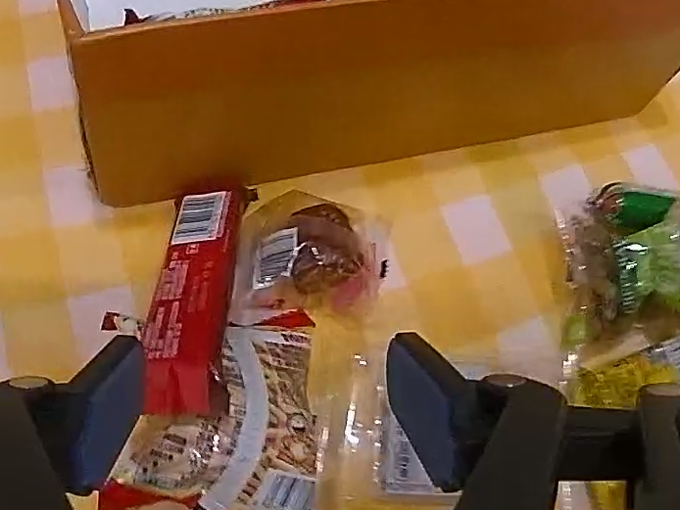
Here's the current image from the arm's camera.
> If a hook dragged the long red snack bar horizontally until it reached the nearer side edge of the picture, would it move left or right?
Left.
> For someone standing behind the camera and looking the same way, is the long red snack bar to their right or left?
Left.
